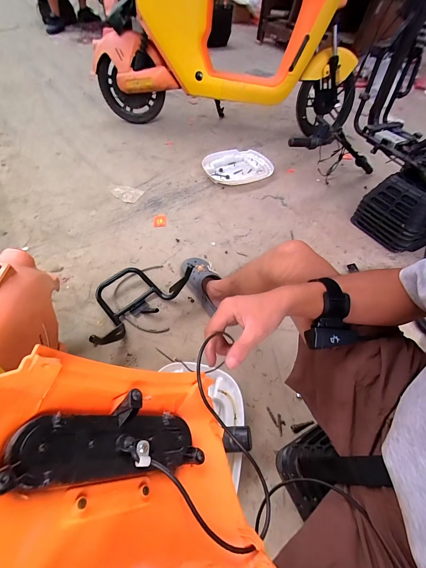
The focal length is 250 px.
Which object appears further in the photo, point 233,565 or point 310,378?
point 310,378

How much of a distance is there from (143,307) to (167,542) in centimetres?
64.6

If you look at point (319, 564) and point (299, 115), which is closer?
point (319, 564)

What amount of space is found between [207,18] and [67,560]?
1.63m

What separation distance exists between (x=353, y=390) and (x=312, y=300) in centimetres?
15.4

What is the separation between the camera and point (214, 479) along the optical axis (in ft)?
0.83

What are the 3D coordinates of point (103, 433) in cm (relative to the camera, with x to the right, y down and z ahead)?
(-9.0, 12.3, 20.8)

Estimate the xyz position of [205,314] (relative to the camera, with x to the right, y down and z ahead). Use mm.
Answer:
(-24, 101, 821)

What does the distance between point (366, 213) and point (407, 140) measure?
28.7 cm

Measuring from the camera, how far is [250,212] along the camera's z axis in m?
1.12

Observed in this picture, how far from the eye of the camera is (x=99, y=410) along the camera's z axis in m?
0.23

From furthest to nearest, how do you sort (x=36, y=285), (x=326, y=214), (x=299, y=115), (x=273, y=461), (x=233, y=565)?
(x=299, y=115) → (x=326, y=214) → (x=273, y=461) → (x=36, y=285) → (x=233, y=565)

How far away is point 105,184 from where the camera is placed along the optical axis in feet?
3.93

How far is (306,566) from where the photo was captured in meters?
0.32

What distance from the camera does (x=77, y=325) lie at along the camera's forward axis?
78.3cm

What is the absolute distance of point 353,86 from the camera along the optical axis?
4.612 feet

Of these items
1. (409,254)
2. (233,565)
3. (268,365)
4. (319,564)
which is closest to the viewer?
(233,565)

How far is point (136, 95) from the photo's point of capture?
1.41 meters

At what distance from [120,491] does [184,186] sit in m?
1.18

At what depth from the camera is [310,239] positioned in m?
1.04

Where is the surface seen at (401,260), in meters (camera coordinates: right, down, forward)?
(0.752, -0.092, 1.002)

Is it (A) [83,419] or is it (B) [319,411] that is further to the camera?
(B) [319,411]

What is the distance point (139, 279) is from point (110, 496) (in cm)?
71.7
